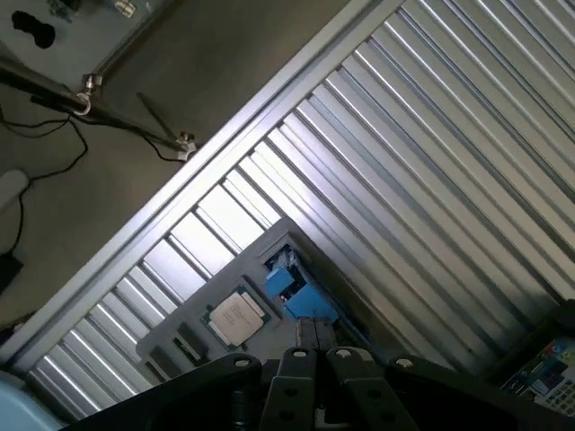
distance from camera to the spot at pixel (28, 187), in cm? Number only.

119.9

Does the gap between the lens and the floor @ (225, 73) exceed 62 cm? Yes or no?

yes

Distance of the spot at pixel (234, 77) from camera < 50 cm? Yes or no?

no

